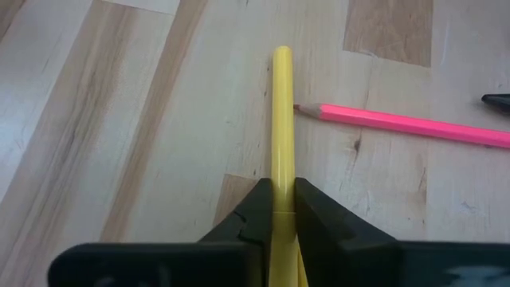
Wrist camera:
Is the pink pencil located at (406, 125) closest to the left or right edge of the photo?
right

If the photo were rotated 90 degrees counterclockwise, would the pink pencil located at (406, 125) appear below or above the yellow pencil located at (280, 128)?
above

